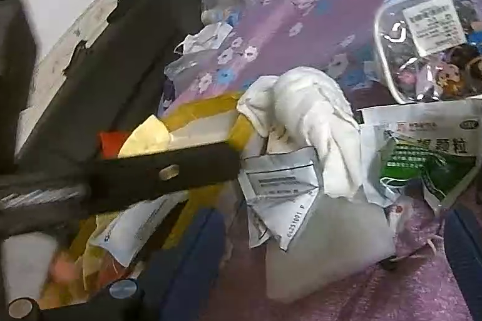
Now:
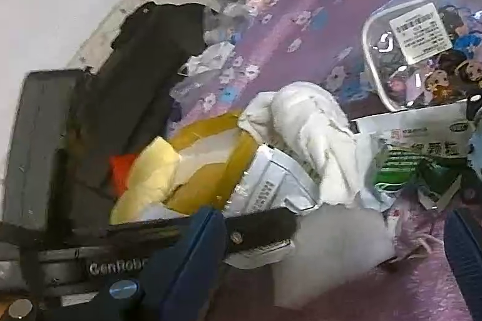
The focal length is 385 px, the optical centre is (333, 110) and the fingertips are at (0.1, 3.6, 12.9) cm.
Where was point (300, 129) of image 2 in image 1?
[303, 116]
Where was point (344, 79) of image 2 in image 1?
[347, 67]
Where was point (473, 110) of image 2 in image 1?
out of view
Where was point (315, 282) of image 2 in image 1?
[311, 276]
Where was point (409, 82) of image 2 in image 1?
[420, 75]
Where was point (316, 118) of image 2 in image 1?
[320, 105]
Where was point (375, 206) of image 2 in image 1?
[378, 201]
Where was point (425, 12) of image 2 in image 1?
[440, 4]
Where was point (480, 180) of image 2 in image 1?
out of view
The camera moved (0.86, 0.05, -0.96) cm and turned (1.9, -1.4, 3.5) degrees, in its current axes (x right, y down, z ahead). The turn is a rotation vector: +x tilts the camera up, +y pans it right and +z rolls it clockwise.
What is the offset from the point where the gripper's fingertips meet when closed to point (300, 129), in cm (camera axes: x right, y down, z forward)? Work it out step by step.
In image 1: (303, 116)
Lens distortion: small
Without the rotation = (303, 116) rotated by (-1.9, 1.4, -3.5) degrees = (313, 130)
Parallax in x = 313 - 300 = 13 px
Pixels from centre = 313 - 333 = -20 px
Depth = (focal length * move right - pixels from centre * move ahead) / parallax = (385 * 0.86 - (-20) * (-0.96)) / 13 = (331.1 - 19.2) / 13 = 311.9 / 13 = 24.0 cm
Right of the camera = (x - centre x) * depth / focal length = (300 - 333) * 24.0 / 385 = -2.1 cm
Down from the camera = (y - centre y) * depth / focal length = (129 - 110) * 24.0 / 385 = 1.2 cm
Offset = (right, down, depth) - fingertips = (-2.1, 1.2, 24.0) - (0.1, 3.6, 12.9) = (-2.2, -2.4, 11.1) cm
Is that point where the fingertips would close? no
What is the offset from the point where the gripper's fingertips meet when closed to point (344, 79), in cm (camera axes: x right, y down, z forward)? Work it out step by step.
In image 1: (347, 67)
Lens distortion: small
Without the rotation = (347, 67) rotated by (-1.9, 1.4, -3.5) degrees = (354, 79)
Parallax in x = 354 - 344 = 10 px
Pixels from centre = 354 - 333 = 21 px
Depth = (focal length * move right - pixels from centre * move ahead) / parallax = (385 * 0.86 - 21 * (-0.96)) / 10 = (331.1 - (-20.16)) / 10 = 351.26 / 10 = 35.1 cm
Right of the camera = (x - centre x) * depth / focal length = (344 - 333) * 35.1 / 385 = 1.0 cm
Down from the camera = (y - centre y) * depth / focal length = (79 - 110) * 35.1 / 385 = -2.8 cm
Offset = (right, down, depth) - fingertips = (1.0, -2.8, 35.1) - (0.1, 3.6, 12.9) = (0.9, -6.4, 22.2) cm
Is that point where the fingertips would close? no
